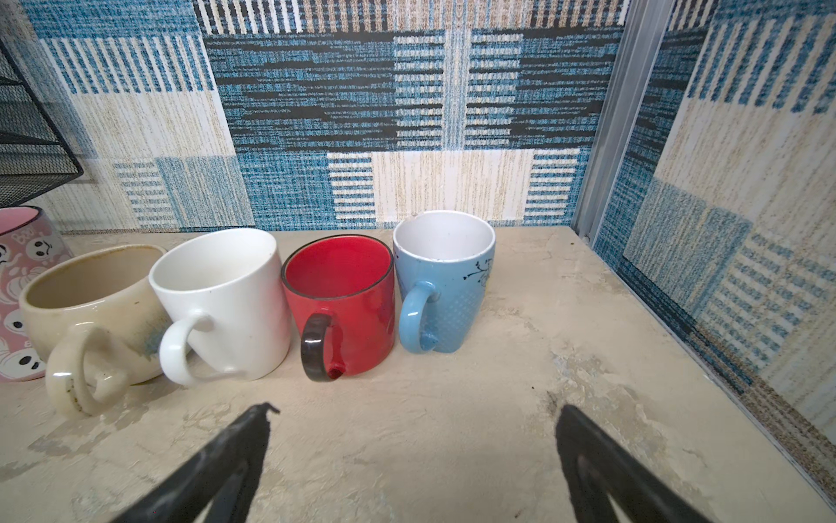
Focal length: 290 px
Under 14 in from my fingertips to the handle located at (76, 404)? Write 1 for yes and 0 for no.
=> 1
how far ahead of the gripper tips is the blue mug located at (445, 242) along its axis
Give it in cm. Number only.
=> 18.7
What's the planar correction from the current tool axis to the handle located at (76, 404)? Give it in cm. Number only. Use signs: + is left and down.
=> 20.0, 6.5
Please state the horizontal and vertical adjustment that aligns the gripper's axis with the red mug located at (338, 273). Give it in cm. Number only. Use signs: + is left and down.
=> 6.9, 5.3
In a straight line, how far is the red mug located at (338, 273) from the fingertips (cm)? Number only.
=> 20.6
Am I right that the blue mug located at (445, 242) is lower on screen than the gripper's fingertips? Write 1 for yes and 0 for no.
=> 0
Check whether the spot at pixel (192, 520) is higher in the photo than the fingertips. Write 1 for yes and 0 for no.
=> 0
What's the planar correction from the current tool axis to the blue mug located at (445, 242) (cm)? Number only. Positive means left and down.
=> -3.3, 2.3
